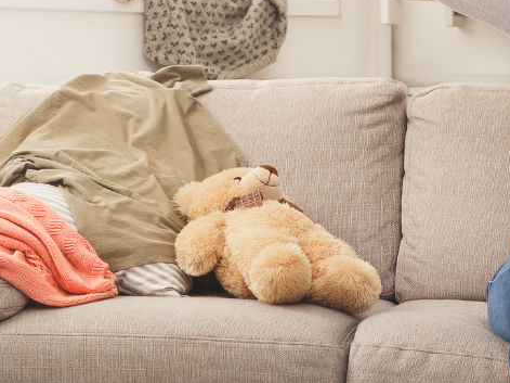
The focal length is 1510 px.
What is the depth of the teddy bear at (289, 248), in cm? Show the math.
Endpoints: (175, 253), (379, 276)
True size ≈ 33.4 cm
Apparent size = √((379 - 175)² + (276 - 253)²) = 205 px
Distance = focal length · true size / apparent size = 1510 · 33.4 / 205 = 246.0 cm
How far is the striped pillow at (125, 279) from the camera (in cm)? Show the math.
Endpoints: (12, 186), (175, 296)
True size ≈ 32.6 cm
Apparent size = √((175 - 12)² + (296 - 186)²) = 197 px
Distance = focal length · true size / apparent size = 1510 · 32.6 / 197 = 249.9 cm
